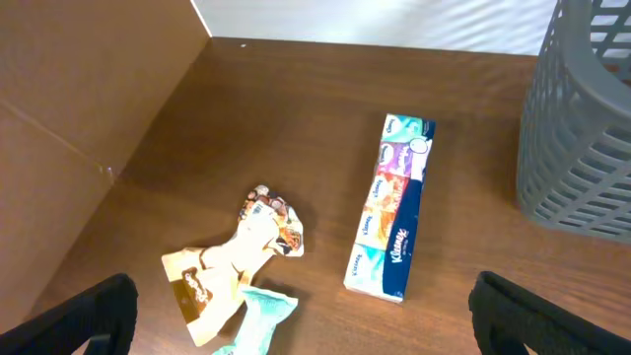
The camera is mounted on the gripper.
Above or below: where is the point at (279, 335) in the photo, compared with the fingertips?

below

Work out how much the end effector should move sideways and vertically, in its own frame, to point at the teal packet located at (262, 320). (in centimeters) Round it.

7 cm to the left, 28 cm down

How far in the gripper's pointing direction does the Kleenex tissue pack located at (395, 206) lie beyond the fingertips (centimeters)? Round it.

30 cm

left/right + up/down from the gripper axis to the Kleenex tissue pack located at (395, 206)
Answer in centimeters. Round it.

11 cm to the right, 15 cm down

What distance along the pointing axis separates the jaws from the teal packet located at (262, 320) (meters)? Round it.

0.23 m

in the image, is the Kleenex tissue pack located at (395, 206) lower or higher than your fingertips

higher

